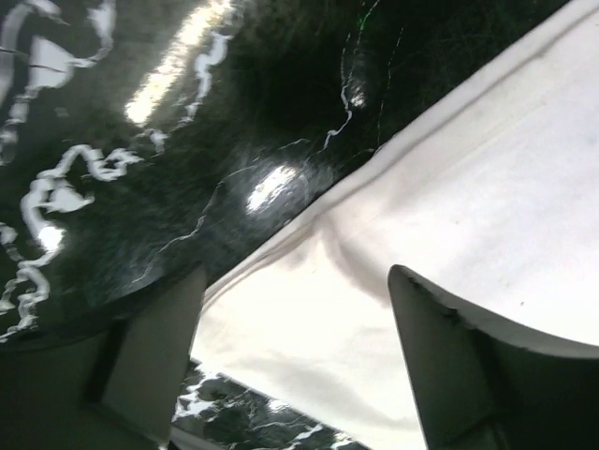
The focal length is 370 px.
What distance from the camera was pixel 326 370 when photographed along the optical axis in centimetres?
23.3

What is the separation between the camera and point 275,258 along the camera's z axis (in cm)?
19.1

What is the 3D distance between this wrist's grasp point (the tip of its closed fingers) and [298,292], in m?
0.057

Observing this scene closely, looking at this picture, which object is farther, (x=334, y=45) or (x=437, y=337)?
(x=334, y=45)

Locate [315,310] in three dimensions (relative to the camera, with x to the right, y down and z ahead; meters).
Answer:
(0.009, 0.048, 0.211)

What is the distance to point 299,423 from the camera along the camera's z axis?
28.9 centimetres

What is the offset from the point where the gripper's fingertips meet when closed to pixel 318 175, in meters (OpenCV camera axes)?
(0.010, -0.043, 0.015)

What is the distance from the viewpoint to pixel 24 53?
138 mm

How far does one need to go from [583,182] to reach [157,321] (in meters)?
0.186

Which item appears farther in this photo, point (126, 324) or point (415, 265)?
point (415, 265)

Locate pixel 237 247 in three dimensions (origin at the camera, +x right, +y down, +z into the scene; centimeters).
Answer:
(-3.3, 1.0, 18.8)

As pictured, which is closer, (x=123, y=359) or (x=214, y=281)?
(x=123, y=359)

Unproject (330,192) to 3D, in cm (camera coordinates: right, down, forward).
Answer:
(1.4, -1.7, 16.9)

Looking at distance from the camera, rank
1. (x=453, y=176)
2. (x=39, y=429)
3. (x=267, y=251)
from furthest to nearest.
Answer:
(x=267, y=251), (x=453, y=176), (x=39, y=429)

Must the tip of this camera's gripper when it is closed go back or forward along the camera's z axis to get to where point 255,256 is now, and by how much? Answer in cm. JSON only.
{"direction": "forward", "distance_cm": 4.1}

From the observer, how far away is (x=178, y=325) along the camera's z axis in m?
0.122

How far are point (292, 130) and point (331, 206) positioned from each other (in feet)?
0.135

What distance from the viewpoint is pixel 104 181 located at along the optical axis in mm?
168

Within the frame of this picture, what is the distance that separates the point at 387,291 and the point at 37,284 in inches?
7.81

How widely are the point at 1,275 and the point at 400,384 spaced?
0.249 meters

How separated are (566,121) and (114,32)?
7.15 inches

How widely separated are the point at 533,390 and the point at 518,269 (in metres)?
0.154

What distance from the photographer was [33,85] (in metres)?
0.145

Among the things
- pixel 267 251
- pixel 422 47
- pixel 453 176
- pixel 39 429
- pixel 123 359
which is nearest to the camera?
pixel 39 429

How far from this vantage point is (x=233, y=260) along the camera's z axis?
0.634 ft

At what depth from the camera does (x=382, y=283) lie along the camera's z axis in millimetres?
200

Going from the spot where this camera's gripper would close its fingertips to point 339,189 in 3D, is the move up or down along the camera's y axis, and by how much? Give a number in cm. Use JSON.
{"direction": "up", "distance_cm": 3.7}
